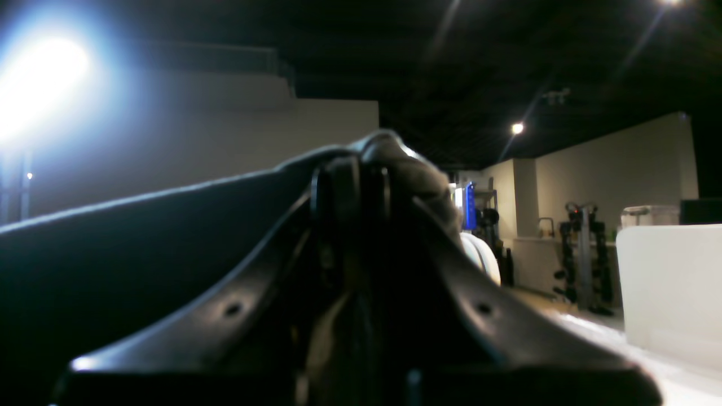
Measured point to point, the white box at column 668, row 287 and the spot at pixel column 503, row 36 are 3.00 m apart.
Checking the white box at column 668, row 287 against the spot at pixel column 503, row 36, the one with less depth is the white box at column 668, row 287.
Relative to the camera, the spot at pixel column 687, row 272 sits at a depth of 1.05 m.
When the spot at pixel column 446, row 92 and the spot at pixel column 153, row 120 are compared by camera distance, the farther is the spot at pixel column 446, row 92.
